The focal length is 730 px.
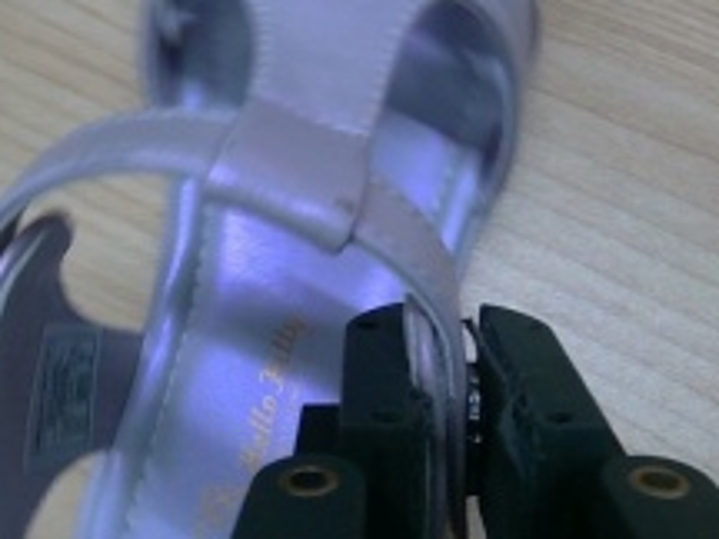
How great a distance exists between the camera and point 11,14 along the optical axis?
0.155 m

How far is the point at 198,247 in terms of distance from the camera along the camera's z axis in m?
0.134

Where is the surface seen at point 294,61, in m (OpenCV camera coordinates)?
(-0.009, -0.029, 0.104)

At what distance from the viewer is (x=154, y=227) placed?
0.478 feet

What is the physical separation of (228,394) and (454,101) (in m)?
0.066

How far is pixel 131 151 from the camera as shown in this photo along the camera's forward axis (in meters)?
0.085

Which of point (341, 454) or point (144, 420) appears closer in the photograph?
point (341, 454)

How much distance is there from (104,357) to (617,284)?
0.096 metres

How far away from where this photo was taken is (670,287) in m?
0.141

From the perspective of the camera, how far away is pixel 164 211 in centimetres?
14.6

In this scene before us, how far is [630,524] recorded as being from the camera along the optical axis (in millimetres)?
62

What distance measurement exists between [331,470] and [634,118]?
0.358 ft

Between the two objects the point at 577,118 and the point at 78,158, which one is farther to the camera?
the point at 577,118

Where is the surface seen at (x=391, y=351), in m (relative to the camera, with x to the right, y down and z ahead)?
(0.004, 0.010, 0.090)

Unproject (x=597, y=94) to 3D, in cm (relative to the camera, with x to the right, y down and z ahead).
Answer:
(4.9, -3.6, 14.9)

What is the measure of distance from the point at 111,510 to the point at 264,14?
79 millimetres

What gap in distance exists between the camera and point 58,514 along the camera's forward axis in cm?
13.6

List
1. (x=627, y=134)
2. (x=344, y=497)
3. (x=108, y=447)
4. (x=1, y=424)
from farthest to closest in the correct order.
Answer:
(x=627, y=134)
(x=108, y=447)
(x=1, y=424)
(x=344, y=497)

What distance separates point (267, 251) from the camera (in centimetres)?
13.3

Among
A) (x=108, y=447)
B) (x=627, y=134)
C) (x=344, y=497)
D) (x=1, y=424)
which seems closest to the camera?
(x=344, y=497)

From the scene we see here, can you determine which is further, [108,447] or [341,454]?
[108,447]

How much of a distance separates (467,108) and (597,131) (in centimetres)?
3.3
